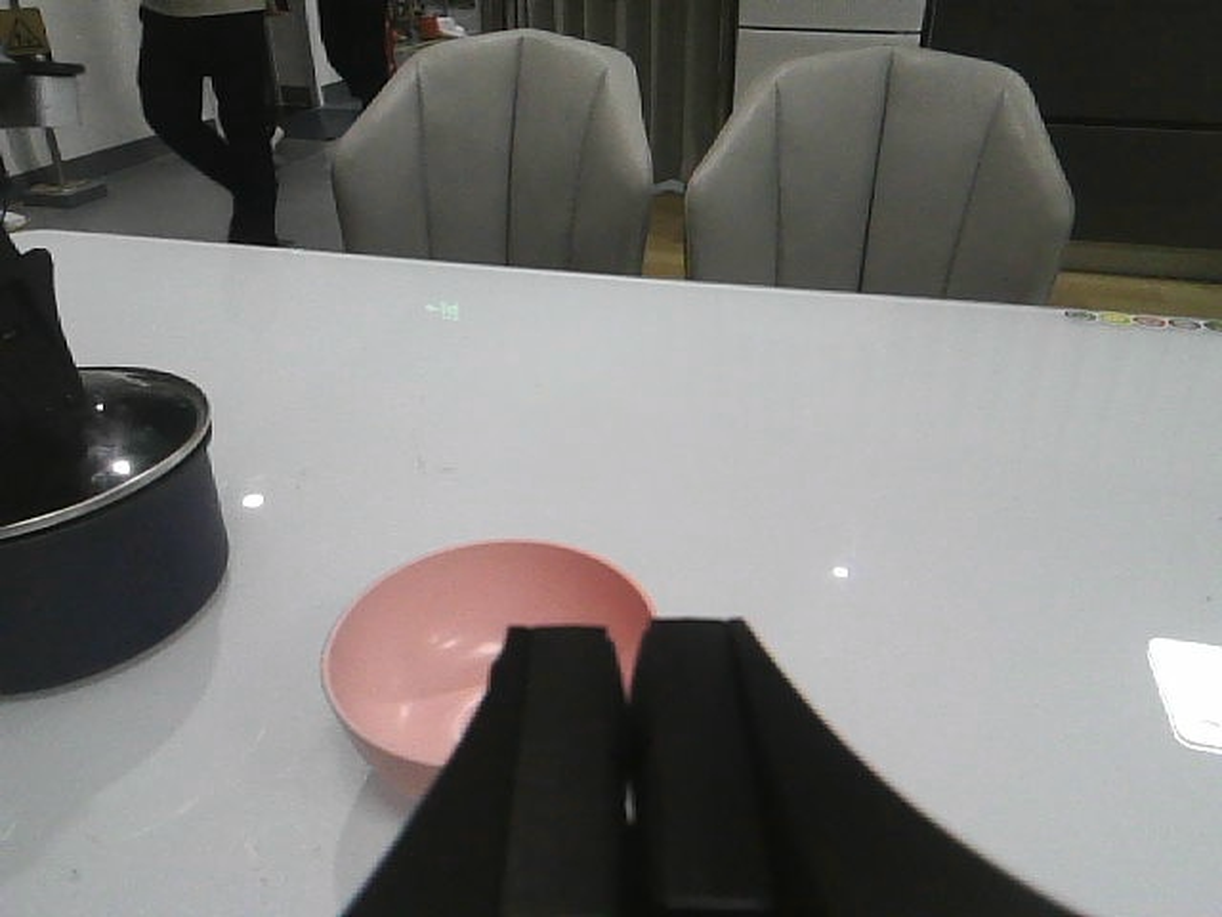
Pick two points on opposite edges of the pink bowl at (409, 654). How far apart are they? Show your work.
True span ≈ 12.8 cm
Opposite edges: (340, 718), (618, 569)
Apparent span = √((618 - 340)² + (718 - 569)²) = 315 px
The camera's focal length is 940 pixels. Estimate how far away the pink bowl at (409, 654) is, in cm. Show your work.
Distance from the camera = focal length · true span / apparent span = 940 · 12.8 / 315 = 38.2 cm
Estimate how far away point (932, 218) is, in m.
1.206
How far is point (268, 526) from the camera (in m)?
0.549
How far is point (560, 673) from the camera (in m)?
0.100
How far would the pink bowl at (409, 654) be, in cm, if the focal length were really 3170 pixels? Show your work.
Distance from the camera = focal length · true span / apparent span = 3170 · 12.8 / 315 = 128.8 cm
